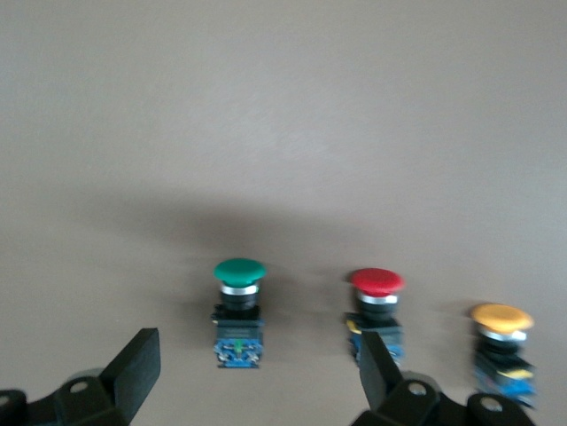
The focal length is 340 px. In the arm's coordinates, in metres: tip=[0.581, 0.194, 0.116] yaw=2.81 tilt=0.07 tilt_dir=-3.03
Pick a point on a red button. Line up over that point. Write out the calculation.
Red button: pixel (377, 307)
Where the gripper would land: (261, 282)
Error right in the image ≈ 0.087 m
Error up in the image ≈ -0.021 m
Image right, in the arm's axes = (cos(yaw), sin(yaw)) = (cos(2.81), sin(2.81)) = (-0.946, 0.326)
Image up, in the arm's axes = (-sin(yaw), cos(yaw)) = (-0.326, -0.946)
Move = error right × image right + error up × image up = 0.087 × (-0.946, 0.326) + (-0.021) × (-0.326, -0.946) = (-0.075, 0.048) m
New position = tip + move = (0.581, 0.194) + (-0.075, 0.048) = (0.506, 0.242) m
Length of the move = √((-0.075)² + 0.048²) = 0.089 m
Lined up before moving (within 0.02 m)? 0.089 ≥ 0.02, so no
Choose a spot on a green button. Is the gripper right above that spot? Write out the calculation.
Green button: pixel (239, 311)
Where the gripper would land: (261, 282)
Error right in the image ≈ -0.017 m
Error up in the image ≈ -0.021 m
Image right, in the arm's axes = (cos(yaw), sin(yaw)) = (cos(2.81), sin(2.81)) = (-0.946, 0.326)
Image up, in the arm's axes = (-sin(yaw), cos(yaw)) = (-0.326, -0.946)
Move = error right × image right + error up × image up = -0.017 × (-0.946, 0.326) + (-0.021) × (-0.326, -0.946) = (0.023, 0.014) m
New position = tip + move = (0.581, 0.194) + (0.023, 0.014) = (0.604, 0.208) m
Length of the move = √(0.023² + 0.014²) = 0.027 m
Lined up (within 0.02 m)? 0.027 ≥ 0.02, so no
